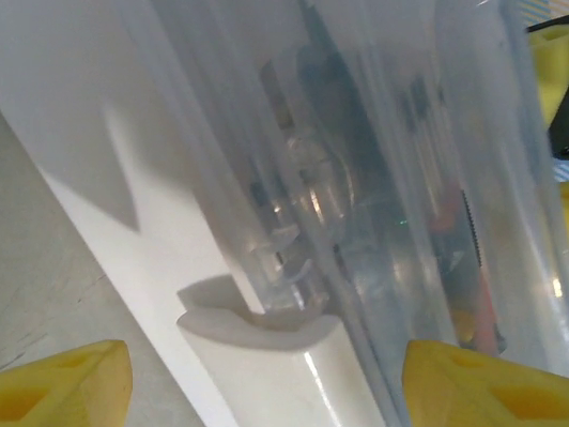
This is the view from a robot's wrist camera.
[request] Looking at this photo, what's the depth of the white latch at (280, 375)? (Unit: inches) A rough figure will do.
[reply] About 4 inches from the camera.
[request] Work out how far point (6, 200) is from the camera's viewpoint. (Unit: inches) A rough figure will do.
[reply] Point (6, 200) sits about 5 inches away.
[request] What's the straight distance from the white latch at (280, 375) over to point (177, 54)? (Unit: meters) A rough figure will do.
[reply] roughly 0.07 meters
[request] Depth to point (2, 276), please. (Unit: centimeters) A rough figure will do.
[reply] Somewhere near 11 centimeters.
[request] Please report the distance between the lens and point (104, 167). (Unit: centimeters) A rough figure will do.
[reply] I'd estimate 10 centimeters.
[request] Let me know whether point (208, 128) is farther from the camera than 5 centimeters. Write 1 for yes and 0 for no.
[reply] 1
